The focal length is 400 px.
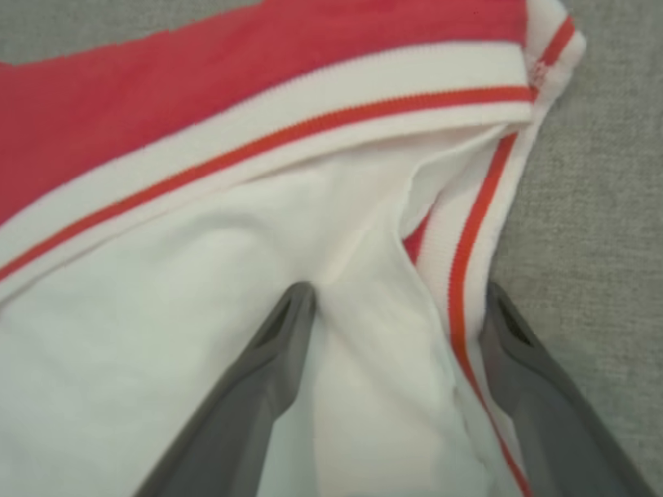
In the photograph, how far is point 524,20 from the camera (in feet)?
0.305

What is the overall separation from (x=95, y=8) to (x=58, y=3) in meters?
0.020

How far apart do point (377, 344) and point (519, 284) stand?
0.120ft

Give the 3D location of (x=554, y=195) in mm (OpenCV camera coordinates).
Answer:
(53, -13, 90)

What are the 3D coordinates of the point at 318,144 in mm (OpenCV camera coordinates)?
(-3, -26, 103)

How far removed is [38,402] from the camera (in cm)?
12.2

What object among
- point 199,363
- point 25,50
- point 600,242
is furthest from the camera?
point 25,50

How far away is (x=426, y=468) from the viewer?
3.46 inches

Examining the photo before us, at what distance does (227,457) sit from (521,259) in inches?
2.88

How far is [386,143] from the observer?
10.1 centimetres

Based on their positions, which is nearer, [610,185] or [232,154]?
[610,185]

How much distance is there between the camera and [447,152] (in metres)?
0.094

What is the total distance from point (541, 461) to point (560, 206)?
56mm

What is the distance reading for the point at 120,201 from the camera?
12.0 centimetres

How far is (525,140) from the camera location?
93 millimetres

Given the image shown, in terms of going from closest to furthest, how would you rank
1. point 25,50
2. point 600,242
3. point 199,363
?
point 600,242
point 199,363
point 25,50

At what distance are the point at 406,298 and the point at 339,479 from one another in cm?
4.7

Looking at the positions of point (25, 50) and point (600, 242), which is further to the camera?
point (25, 50)

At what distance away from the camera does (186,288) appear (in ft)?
0.374

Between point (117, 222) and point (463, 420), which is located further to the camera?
point (117, 222)

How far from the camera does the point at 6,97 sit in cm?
14.5

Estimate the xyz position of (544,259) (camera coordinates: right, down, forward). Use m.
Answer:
(0.049, 0.003, 0.088)

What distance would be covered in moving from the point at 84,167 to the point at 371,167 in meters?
0.084
